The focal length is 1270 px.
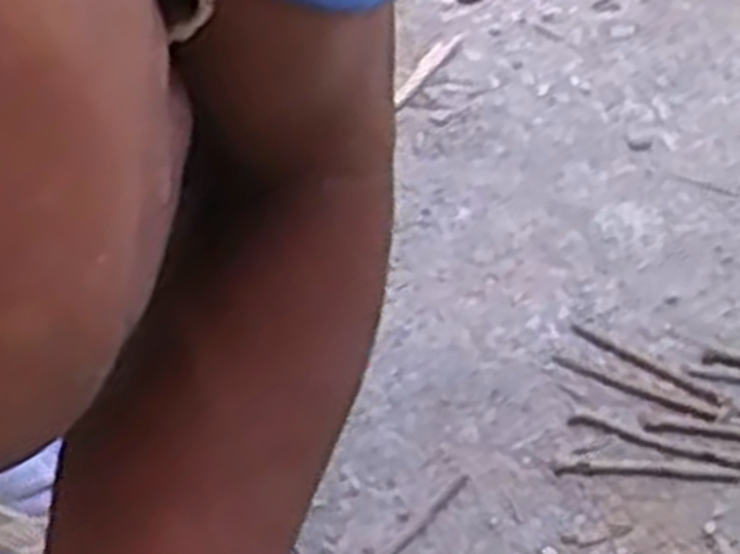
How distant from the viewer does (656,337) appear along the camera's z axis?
547 mm

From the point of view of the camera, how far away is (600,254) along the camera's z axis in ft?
1.90

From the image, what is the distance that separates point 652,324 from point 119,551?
310mm

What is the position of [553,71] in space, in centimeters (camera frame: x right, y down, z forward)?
(9.6, -10.7, 66.0)

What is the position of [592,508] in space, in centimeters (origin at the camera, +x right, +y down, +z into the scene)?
(8.9, 9.2, 49.6)

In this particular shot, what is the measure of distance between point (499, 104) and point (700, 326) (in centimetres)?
16.0

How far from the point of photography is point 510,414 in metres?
0.52

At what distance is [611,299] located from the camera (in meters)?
0.56

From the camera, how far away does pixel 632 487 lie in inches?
19.67

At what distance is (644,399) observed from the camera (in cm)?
52.7

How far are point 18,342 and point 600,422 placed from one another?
15.25 inches

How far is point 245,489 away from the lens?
0.30 metres

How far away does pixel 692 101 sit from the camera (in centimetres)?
63.8

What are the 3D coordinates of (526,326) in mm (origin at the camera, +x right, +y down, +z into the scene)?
(69, 22, 553)

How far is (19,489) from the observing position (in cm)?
45.2
